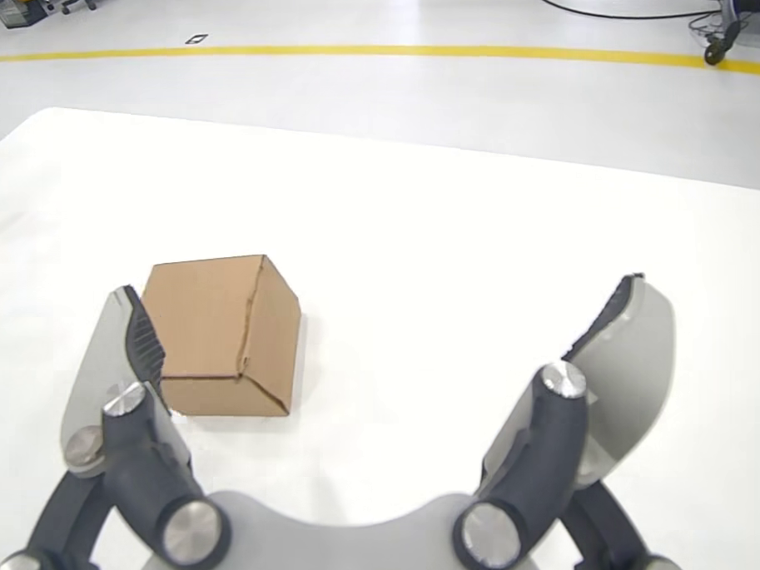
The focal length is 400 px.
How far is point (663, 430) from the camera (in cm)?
22.7
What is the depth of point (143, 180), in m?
0.470
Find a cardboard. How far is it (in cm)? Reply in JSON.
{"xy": [226, 318], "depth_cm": 24.6}
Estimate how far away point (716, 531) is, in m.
0.193
